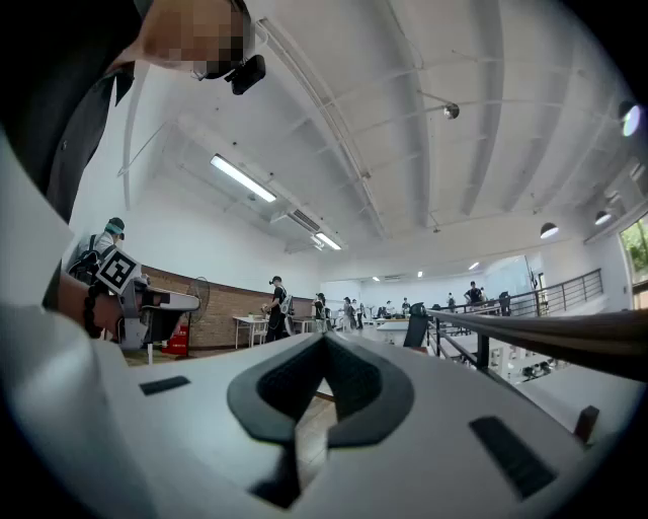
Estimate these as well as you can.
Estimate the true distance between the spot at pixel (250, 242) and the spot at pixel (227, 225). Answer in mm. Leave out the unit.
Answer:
717
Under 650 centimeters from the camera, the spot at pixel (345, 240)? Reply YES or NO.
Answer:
YES
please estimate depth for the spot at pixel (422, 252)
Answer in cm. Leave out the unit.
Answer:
412.9
